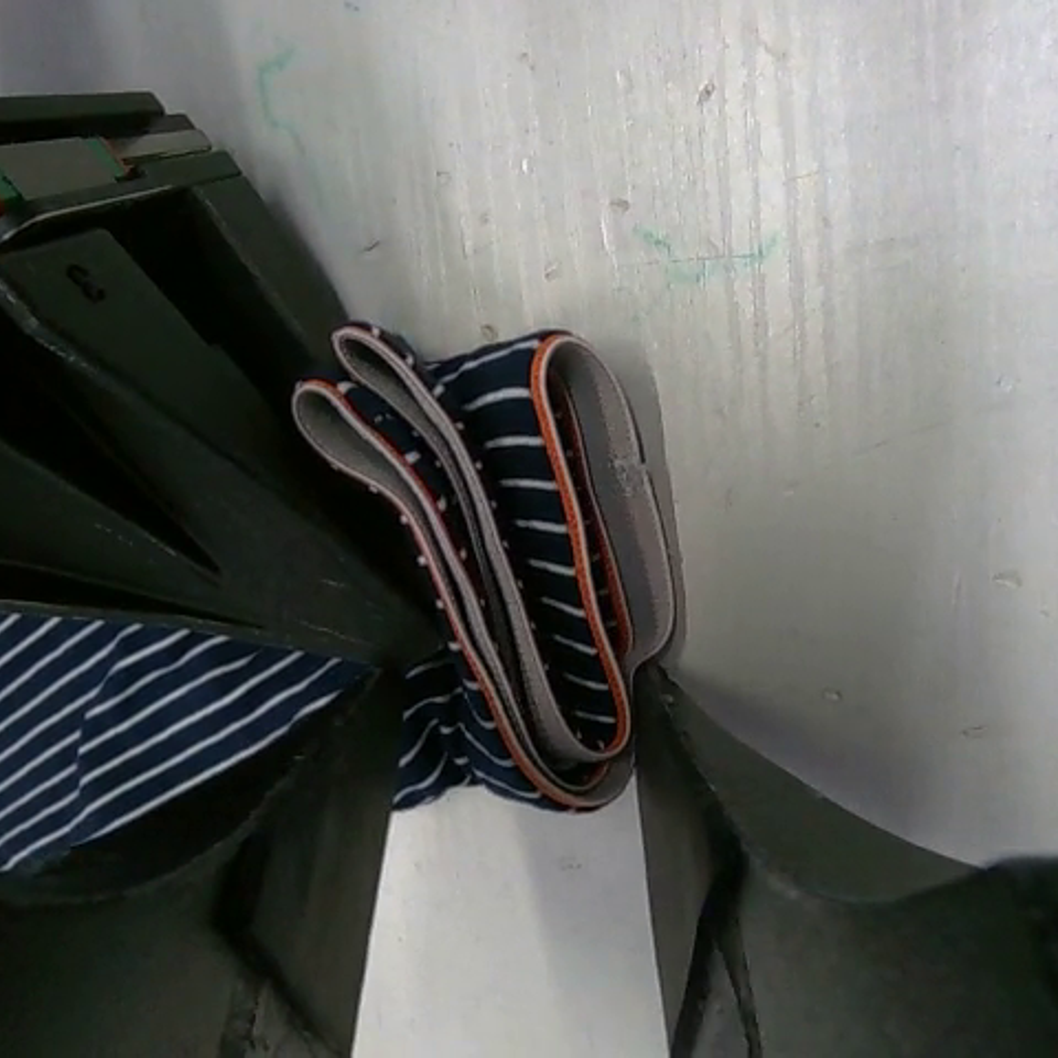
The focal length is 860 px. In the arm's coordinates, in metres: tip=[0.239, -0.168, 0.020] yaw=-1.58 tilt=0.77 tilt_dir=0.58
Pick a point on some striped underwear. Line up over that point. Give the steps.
Striped underwear: pixel (14, 737)
Where the gripper would land: (522, 678)
Offset right in the picture ≈ -0.151 m
Offset up in the picture ≈ -0.045 m
Picture right, in the arm's axes = (cos(yaw), sin(yaw)) = (cos(-1.58), sin(-1.58)) = (-0.009, -1.000)
Picture up, in the arm's axes = (-sin(yaw), cos(yaw)) = (1.000, -0.009)
Move = offset right × picture right + offset up × picture up = -0.151 × (-0.009, -1.000) + (-0.045) × (1.000, -0.009) = (-0.044, 0.151) m
New position = tip + move = (0.239, -0.168) + (-0.044, 0.151) = (0.195, -0.017) m
Length of the move = √((-0.044)² + 0.151²) = 0.157 m
Lined up before the move (within 0.02 m)? 0.157 ≥ 0.02, so no
